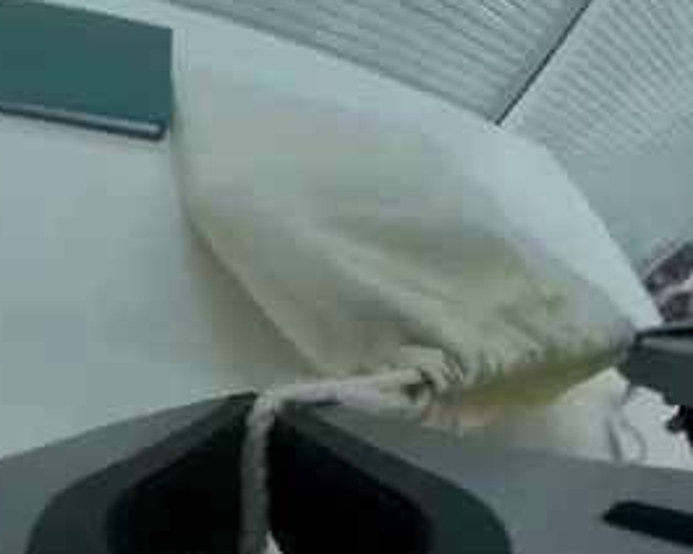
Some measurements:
The point at (186, 299) is at a depth of 6.5 inches.
The z-distance from the camera to the point at (95, 30) is 8.4 inches.
The distance separating the point at (542, 105) and the point at (343, 3) is roughly 14.9 inches.
In this image, the depth of the point at (542, 105) is roughly 23.2 inches.
For the point at (343, 3) versus the point at (35, 134), the deeper object is the point at (343, 3).
Judging by eye, the point at (152, 124) is 7.8 inches from the camera.
The 3D distance between the point at (152, 124) and the point at (77, 126) comes to 1.8 inches.
